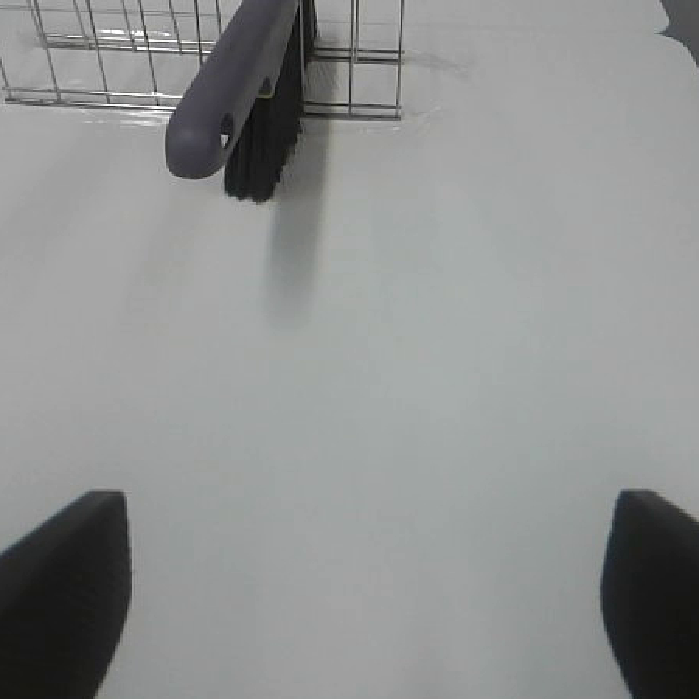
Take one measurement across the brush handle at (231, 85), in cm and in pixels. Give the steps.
Real size ≈ 3.0 cm
Opposite edges: (202, 67), (254, 99)
Size in the image = sqrt((254 - 202)^2 + (99 - 67)^2) = 61 px
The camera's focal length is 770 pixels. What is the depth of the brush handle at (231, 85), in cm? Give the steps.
Distance from the camera = focal length * real size / size in the image = 770 * 3.0 / 61 = 37.9 cm
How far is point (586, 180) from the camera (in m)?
0.555
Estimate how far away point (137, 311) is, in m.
0.458
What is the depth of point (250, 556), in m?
0.363
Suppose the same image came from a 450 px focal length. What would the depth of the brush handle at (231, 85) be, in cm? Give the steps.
Distance from the camera = focal length * real size / size in the image = 450 * 3.0 / 61 = 22.1 cm
